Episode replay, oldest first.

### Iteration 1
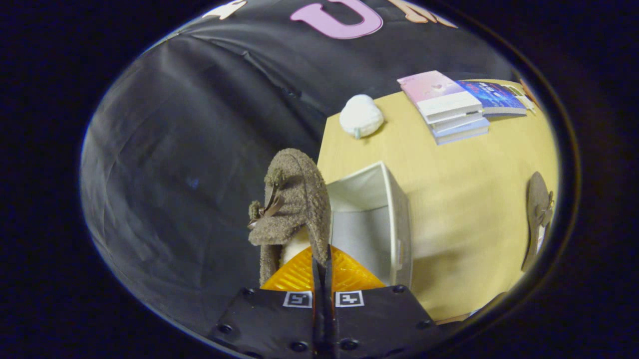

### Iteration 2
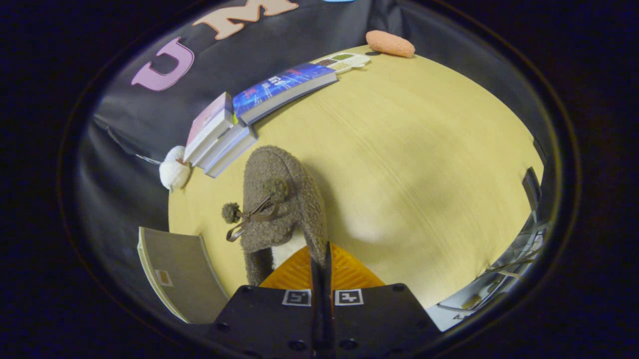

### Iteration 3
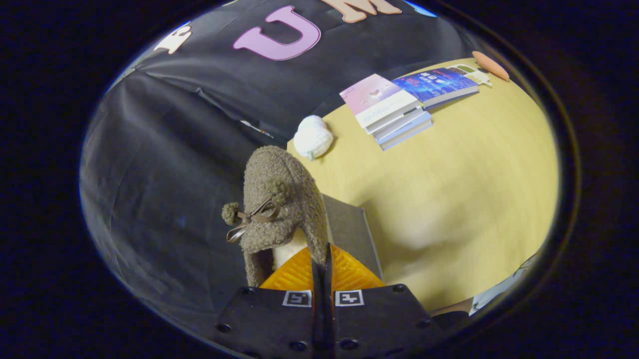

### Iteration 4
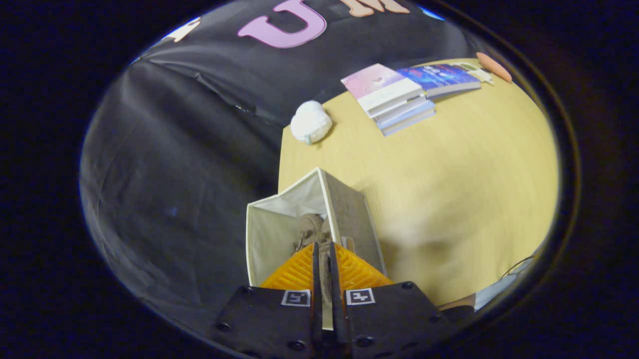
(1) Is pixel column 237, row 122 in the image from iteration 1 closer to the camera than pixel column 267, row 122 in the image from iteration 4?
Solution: Yep.
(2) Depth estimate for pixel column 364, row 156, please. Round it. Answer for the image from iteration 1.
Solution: Approx. 49 cm.
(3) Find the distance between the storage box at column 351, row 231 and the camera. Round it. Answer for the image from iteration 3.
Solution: Approx. 28 cm.
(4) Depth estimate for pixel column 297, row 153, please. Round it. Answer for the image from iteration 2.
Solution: Approx. 30 cm.
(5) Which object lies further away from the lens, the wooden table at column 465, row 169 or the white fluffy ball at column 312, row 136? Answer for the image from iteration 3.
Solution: The white fluffy ball.
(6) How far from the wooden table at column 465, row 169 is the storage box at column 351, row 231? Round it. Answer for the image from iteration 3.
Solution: Approx. 30 cm.
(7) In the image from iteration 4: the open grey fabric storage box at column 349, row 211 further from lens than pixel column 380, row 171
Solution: Nope.
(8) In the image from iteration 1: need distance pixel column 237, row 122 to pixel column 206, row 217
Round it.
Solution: Approx. 38 cm.
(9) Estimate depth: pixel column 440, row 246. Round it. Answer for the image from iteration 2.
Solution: Approx. 17 cm.
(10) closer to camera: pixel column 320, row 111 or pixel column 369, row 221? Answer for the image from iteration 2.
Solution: Pixel column 369, row 221.
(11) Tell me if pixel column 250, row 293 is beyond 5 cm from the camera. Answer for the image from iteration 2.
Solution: Yep.
